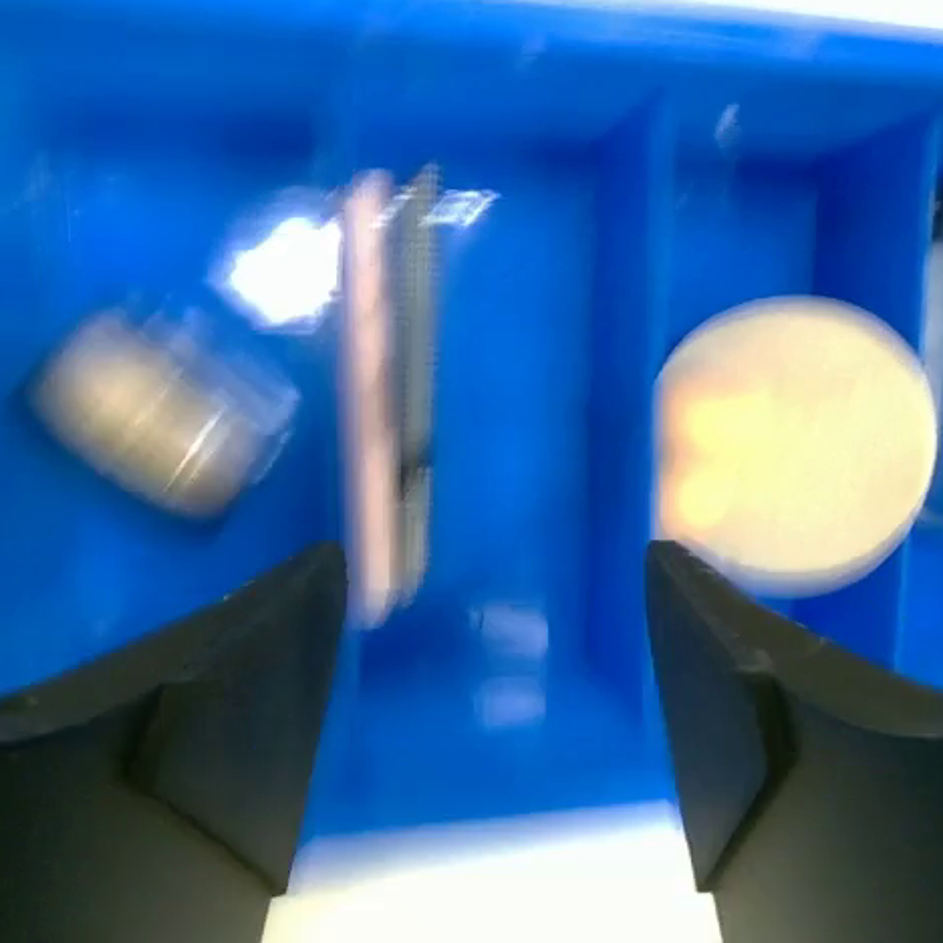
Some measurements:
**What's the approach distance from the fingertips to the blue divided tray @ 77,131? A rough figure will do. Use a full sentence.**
Moving straight along its axis, the tool tip reaches the level of the blue divided tray @ 77,131 after 0.13 m.

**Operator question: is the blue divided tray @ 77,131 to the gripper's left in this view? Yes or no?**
Yes

